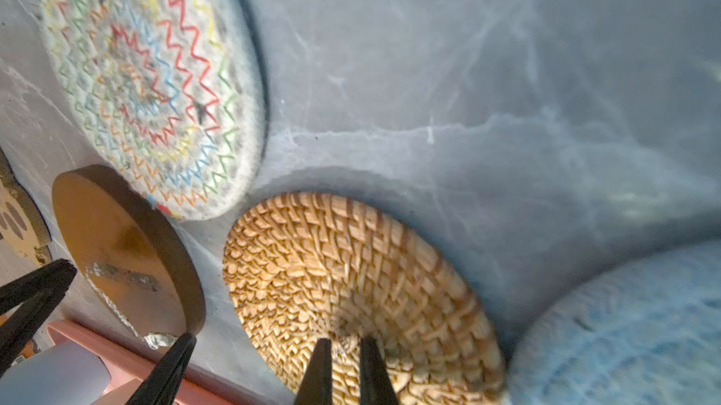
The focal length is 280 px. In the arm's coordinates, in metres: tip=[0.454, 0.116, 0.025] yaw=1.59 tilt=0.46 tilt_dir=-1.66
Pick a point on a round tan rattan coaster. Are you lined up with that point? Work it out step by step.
Round tan rattan coaster: at (331, 271)
Spot straight below the gripper: (352, 343)
Offset right in the picture ≈ -0.007 m
Offset up in the picture ≈ 0.026 m
Picture right, in the arm's axes = (cos(yaw), sin(yaw)) = (cos(1.59), sin(1.59)) = (-0.019, 1.000)
Picture up, in the arm's axes = (-sin(yaw), cos(yaw)) = (-1.000, -0.019)
Move = offset right × picture right + offset up × picture up = -0.007 × (-0.019, 1.000) + 0.026 × (-1.000, -0.019) = (-0.026, -0.007) m
Target = tip + move = (0.454, 0.116) + (-0.026, -0.007) = (0.428, 0.109) m
Length of the move = √((-0.026)² + (-0.007)²) = 0.027 m
Lined up (within 0.02 m)? 0.027 ≥ 0.02, so no
